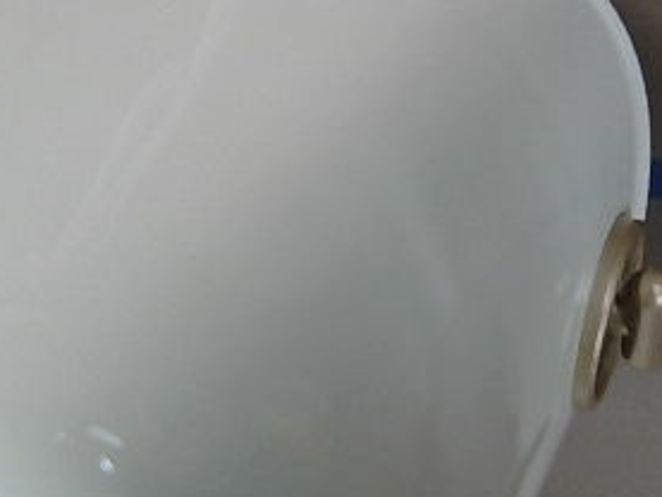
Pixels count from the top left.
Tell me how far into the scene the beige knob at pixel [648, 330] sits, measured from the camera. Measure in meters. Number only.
0.187
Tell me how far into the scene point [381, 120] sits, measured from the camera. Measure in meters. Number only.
0.154
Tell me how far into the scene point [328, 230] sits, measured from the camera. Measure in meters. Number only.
0.141
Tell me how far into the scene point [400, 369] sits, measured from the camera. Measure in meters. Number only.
0.144
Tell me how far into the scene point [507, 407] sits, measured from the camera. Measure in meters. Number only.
0.164
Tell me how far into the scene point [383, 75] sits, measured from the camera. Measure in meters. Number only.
0.160
